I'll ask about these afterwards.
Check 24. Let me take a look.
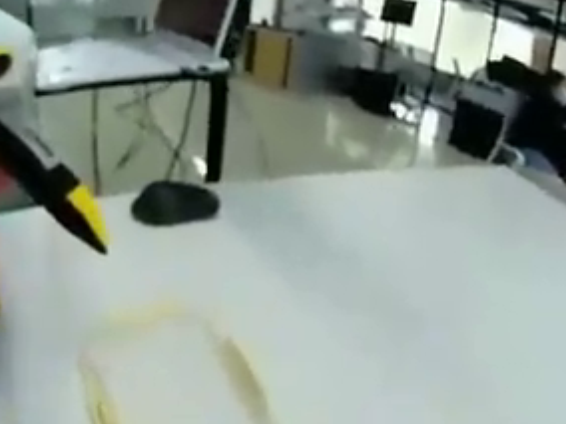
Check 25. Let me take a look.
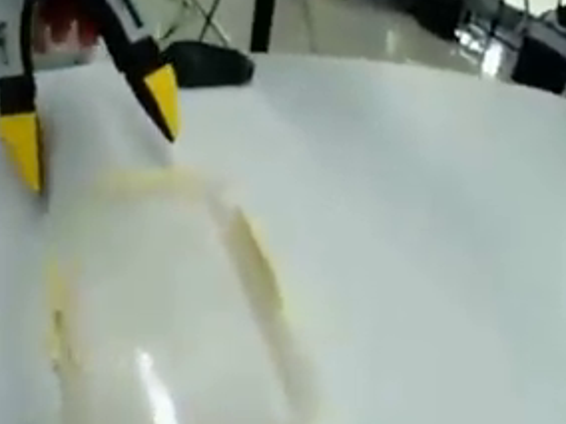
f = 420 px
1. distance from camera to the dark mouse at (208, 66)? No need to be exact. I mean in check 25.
Somewhere near 384 mm.
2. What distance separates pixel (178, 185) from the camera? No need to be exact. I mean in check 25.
Maybe 272 mm.
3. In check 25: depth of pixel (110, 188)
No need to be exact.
I'd say 258 mm.
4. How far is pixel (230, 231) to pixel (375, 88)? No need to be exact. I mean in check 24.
Roughly 4549 mm.
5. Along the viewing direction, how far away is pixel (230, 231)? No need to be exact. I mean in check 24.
Looks like 464 mm.
